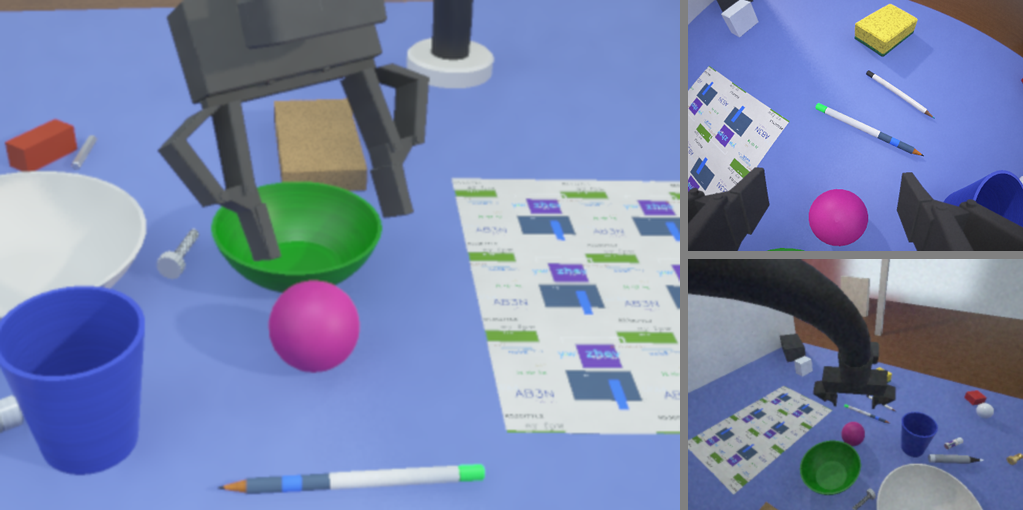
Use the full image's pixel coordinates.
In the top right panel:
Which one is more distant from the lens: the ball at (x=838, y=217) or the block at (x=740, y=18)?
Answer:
block
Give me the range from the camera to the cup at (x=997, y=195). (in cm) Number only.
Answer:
16.6
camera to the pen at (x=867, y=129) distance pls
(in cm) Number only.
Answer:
22.8
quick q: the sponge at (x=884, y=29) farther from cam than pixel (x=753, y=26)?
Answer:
Nope
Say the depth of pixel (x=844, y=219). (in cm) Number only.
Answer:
14.7
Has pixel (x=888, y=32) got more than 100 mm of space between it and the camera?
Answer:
Yep
